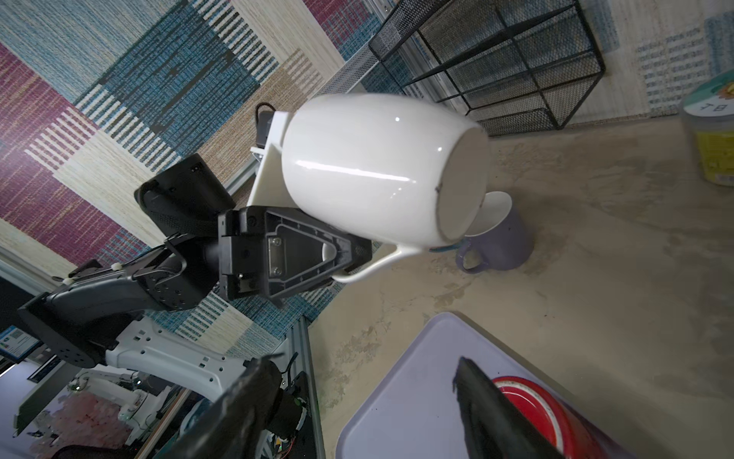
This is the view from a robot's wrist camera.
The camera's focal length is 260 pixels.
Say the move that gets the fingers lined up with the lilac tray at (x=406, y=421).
0.062 m right; 0.295 m down

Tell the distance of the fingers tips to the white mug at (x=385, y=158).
0.082 m

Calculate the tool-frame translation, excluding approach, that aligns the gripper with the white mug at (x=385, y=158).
0.012 m right; 0.061 m up

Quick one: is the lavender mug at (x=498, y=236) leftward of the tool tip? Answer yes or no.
No

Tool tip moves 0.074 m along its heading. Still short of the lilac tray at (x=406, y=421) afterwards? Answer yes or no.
Yes

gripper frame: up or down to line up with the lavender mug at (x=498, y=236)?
Down

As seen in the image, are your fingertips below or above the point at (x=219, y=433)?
Above

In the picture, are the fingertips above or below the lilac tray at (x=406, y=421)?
Above

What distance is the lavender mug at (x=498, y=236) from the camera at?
0.361 m

